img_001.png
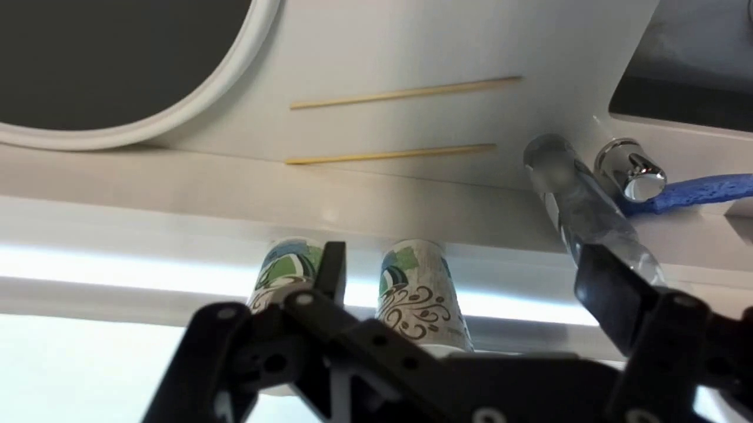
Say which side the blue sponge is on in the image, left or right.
right
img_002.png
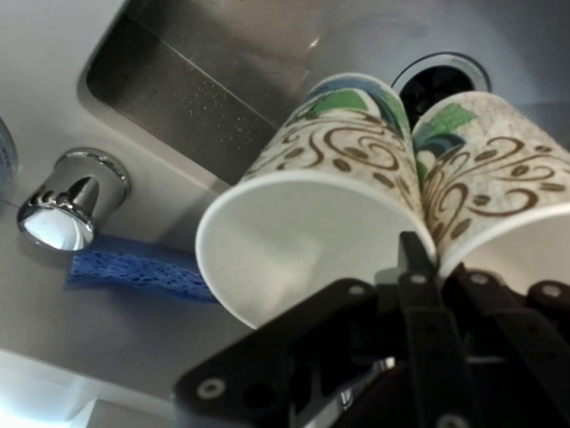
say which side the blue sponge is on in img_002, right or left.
left
